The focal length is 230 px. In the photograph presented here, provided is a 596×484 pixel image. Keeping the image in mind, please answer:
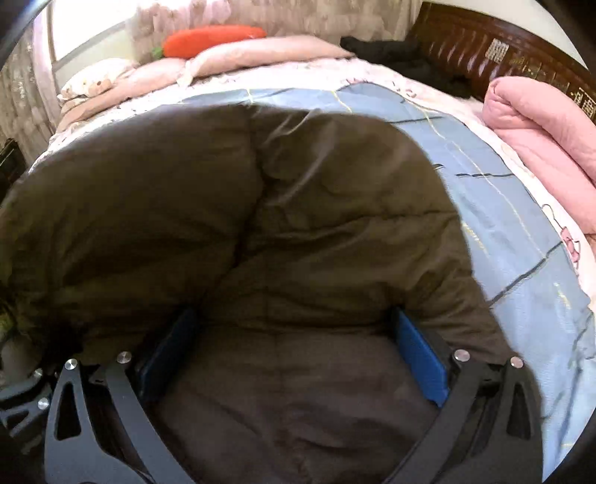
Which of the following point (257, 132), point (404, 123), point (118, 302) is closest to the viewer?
point (118, 302)

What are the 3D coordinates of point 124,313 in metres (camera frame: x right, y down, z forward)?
(-0.074, 0.031, 0.076)

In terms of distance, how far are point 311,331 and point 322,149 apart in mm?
83

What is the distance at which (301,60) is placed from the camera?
675mm

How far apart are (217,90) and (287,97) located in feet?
0.72

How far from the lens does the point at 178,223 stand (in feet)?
0.28

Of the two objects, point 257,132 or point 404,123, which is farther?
point 404,123

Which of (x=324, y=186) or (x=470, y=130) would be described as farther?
(x=470, y=130)

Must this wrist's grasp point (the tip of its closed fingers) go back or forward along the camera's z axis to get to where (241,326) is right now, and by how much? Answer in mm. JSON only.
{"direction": "back", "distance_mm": 31}

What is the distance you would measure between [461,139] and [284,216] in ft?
1.37

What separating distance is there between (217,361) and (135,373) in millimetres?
39

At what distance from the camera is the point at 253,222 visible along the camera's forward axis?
99mm

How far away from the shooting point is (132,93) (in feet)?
1.83

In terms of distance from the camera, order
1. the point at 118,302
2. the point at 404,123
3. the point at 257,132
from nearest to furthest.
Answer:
the point at 118,302 < the point at 257,132 < the point at 404,123

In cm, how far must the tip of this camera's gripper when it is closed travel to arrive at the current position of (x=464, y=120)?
58.0

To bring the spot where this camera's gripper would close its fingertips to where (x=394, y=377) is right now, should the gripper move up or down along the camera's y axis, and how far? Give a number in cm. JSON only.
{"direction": "down", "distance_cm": 2.0}

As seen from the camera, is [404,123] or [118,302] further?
[404,123]

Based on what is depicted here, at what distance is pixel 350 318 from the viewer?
9.8 centimetres

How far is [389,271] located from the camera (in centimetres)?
9.4

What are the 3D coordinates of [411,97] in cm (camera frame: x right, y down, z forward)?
(29.3, -36.6, 43.6)

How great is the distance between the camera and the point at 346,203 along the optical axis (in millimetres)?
96

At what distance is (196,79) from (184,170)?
76.2cm

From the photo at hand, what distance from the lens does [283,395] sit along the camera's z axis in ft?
0.26

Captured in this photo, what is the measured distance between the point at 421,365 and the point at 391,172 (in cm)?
8.7

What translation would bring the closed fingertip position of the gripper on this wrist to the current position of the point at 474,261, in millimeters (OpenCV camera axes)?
(161, -20, 30)

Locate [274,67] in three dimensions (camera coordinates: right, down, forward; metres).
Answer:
(-0.068, -0.604, 0.613)

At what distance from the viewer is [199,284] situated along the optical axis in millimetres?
94
